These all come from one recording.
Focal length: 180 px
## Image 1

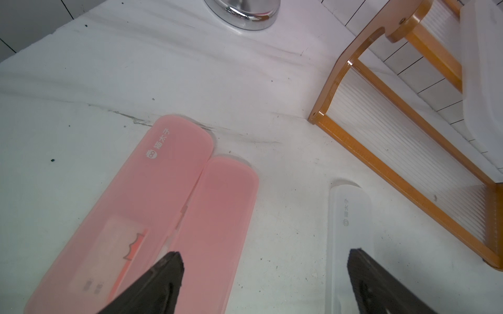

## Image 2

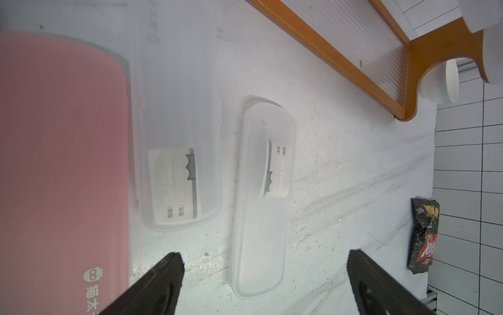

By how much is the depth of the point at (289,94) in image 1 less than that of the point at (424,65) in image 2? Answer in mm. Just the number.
114

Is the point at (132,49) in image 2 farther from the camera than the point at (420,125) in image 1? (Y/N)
N.

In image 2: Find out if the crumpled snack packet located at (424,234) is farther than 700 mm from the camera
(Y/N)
N.

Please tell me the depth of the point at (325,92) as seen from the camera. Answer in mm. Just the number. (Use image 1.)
294

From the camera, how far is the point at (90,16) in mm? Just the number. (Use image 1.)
224

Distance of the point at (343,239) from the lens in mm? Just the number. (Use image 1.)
271

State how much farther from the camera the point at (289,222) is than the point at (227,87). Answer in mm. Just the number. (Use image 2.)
51

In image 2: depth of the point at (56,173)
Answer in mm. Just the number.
127

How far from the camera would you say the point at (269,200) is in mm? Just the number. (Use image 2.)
231

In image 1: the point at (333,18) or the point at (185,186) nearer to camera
point at (185,186)

